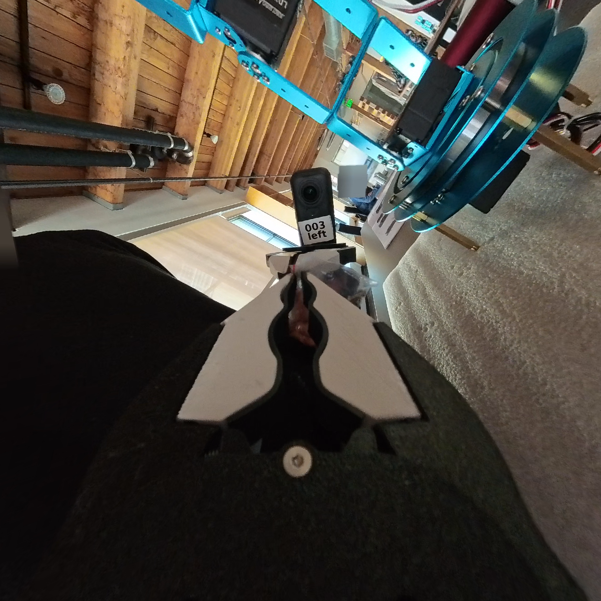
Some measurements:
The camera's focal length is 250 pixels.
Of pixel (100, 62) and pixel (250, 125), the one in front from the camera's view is pixel (100, 62).
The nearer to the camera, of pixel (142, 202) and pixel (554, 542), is pixel (554, 542).
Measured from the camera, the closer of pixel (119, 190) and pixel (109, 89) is pixel (109, 89).
